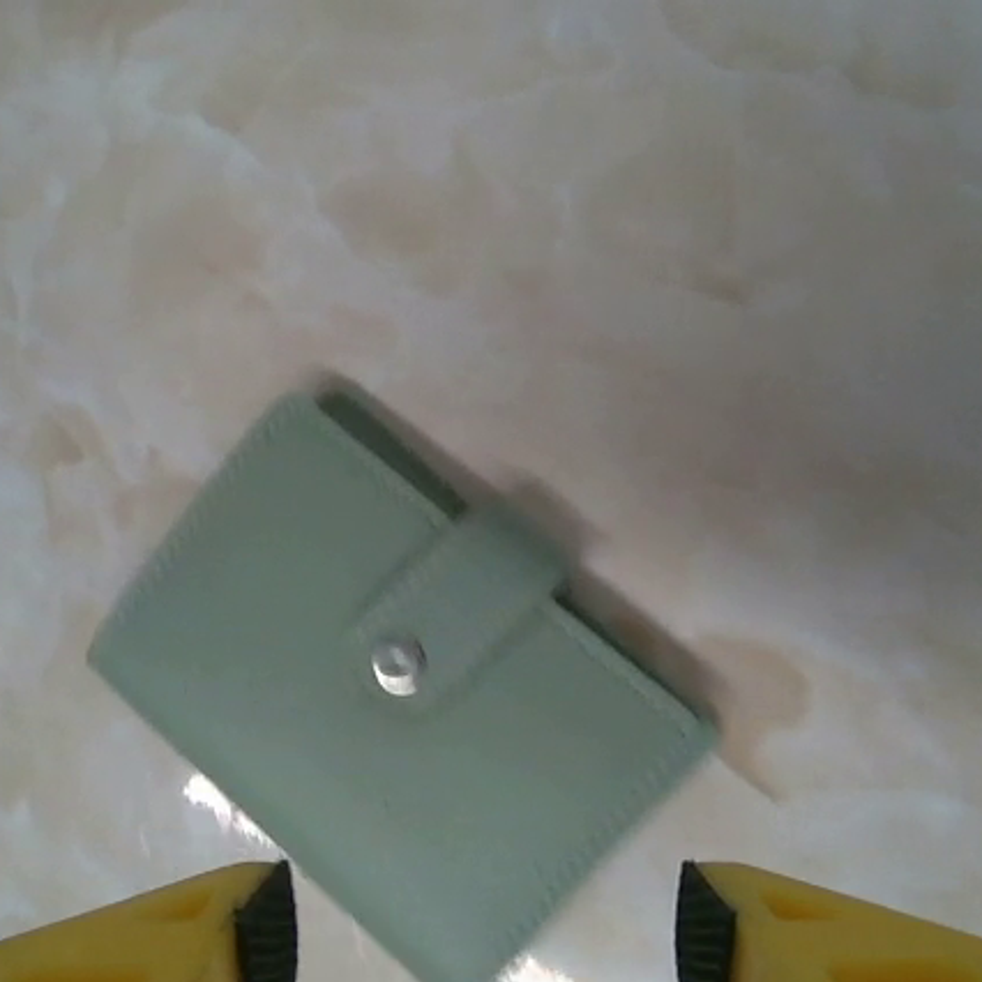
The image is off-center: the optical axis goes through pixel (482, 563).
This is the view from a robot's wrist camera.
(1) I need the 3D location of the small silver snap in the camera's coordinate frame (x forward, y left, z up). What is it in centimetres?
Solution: (18.3, 1.7, -2.1)
